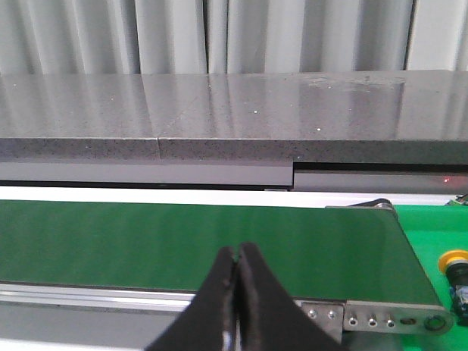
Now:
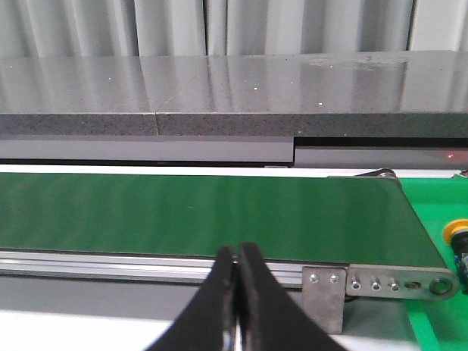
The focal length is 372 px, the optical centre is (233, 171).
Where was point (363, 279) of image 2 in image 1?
[360, 315]
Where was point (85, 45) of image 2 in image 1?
[88, 63]
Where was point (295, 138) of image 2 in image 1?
[294, 163]
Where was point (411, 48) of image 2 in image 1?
[408, 67]
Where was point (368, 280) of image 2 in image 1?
[365, 317]
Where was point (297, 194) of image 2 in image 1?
[296, 225]
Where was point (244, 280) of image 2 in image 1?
on the gripper
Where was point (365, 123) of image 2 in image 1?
[362, 150]
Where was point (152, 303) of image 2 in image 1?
[154, 334]
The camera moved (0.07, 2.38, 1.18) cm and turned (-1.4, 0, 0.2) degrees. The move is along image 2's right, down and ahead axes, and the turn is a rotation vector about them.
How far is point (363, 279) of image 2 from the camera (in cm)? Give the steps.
Same point in image 1: (360, 315)
Lens distortion: small
Without the rotation = (360, 315) rotated by (1.4, 0, -0.2) degrees = (359, 304)
Parallax in y = 304 - 279 = 25 px
Pixels from centre = 304 - 171 = 133 px
Depth = (focal length * move down - pixels from centre * move ahead) / parallax = (372 * 2.38 - 133 * 1.18) / 25 = (885.36 - 156.94) / 25 = 728.42 / 25 = 29.1 cm
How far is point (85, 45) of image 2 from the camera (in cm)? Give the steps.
Same point in image 1: (88, 63)
Lens distortion: small
Without the rotation = (88, 63) rotated by (1.4, 0, -0.2) degrees = (87, 54)
Parallax in y = 54 - 45 = 9 px, too small to triangulate
Depth by eye ≈ 124.0 cm
